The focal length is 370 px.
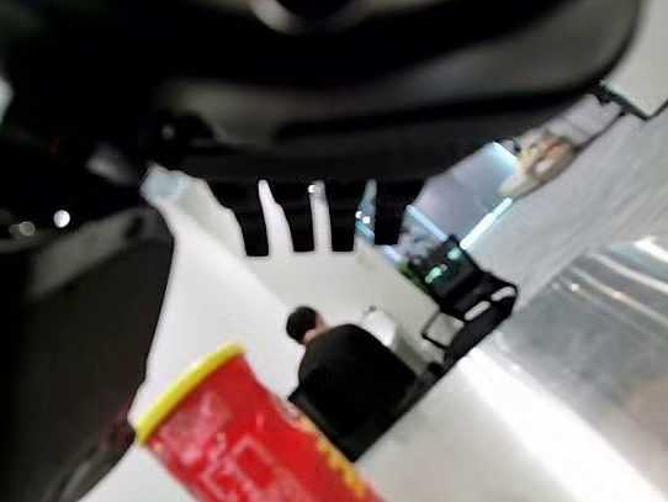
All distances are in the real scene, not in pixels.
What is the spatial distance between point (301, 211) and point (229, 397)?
0.311 ft

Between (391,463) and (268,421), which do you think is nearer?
(268,421)

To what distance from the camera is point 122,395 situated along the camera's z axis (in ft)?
0.255

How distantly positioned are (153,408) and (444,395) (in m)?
0.420

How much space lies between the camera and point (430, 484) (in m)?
0.334

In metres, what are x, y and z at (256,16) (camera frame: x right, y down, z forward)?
(-0.009, -0.026, 0.043)

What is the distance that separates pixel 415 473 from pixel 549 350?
0.598 ft

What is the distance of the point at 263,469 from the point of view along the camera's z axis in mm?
157

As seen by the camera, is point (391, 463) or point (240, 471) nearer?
point (240, 471)

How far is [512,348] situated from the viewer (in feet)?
1.405

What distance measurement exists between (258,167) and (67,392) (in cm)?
5.2

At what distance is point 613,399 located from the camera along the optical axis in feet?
0.749

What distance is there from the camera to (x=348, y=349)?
4.566ft

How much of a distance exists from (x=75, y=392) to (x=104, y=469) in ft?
0.123

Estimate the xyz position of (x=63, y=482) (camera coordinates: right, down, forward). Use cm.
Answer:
(-5.4, 4.6, 7.2)

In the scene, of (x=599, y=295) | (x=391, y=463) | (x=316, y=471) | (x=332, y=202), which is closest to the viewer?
(x=332, y=202)

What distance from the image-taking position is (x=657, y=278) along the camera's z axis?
29.3cm

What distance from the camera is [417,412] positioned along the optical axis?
20.79 inches

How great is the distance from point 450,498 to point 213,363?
0.773ft

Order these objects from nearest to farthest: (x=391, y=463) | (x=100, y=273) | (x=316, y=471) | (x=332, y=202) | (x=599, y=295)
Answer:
(x=100, y=273)
(x=332, y=202)
(x=316, y=471)
(x=599, y=295)
(x=391, y=463)

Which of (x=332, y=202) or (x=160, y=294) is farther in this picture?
(x=332, y=202)

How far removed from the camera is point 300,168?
7.3cm

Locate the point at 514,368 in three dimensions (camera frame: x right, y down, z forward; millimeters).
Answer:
(183, 120, 381)
